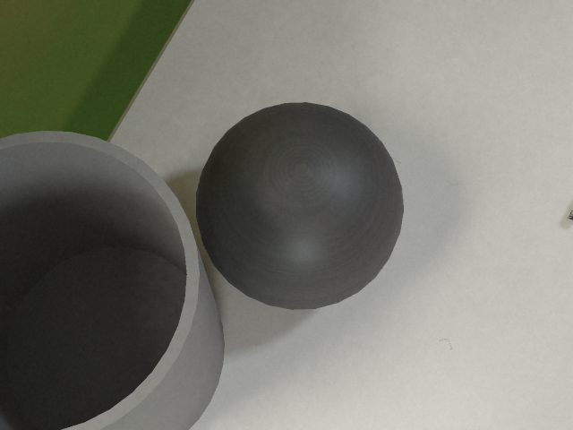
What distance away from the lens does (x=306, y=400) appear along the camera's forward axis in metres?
0.299

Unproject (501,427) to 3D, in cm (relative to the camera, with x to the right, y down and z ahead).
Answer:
(7.2, 7.2, 29.7)

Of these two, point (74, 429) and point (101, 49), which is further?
point (101, 49)

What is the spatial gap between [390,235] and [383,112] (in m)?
0.077

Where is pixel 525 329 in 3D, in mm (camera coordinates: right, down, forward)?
(83, 40, 307)

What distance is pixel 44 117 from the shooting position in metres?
0.372

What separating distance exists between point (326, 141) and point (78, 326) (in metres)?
0.111

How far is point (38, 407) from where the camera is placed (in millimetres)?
294

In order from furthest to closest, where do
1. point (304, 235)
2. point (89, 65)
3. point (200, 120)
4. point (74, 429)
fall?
1. point (89, 65)
2. point (200, 120)
3. point (304, 235)
4. point (74, 429)

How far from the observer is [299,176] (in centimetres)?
25.3

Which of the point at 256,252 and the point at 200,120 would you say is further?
the point at 200,120

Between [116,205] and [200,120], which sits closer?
[116,205]

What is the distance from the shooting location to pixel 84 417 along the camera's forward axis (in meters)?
0.293

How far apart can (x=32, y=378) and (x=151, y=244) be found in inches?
2.38

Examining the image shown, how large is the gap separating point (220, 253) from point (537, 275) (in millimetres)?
119

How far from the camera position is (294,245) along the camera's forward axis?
25.4 cm

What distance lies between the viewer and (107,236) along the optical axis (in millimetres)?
298

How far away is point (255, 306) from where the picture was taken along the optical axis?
30.9 cm

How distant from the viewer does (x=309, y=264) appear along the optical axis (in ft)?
0.843

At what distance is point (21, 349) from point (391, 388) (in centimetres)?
12.7

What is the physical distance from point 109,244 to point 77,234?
0.018 meters

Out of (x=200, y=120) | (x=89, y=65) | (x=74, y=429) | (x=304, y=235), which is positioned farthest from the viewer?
(x=89, y=65)

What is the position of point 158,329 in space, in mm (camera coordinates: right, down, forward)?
(-44, 39, 302)
